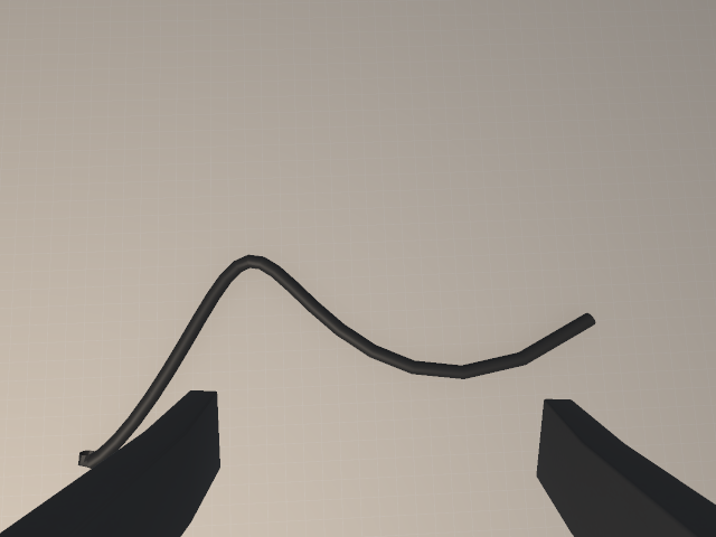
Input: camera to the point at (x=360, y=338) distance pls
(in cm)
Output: 21.0 centimetres
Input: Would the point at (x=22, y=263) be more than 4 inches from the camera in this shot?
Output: yes
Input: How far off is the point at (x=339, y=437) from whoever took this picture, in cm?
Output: 21.0 centimetres
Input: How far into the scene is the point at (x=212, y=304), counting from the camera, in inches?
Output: 8.3 inches
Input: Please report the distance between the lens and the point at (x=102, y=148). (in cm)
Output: 22.4 centimetres
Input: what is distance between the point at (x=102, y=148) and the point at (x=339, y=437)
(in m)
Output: 0.195 metres
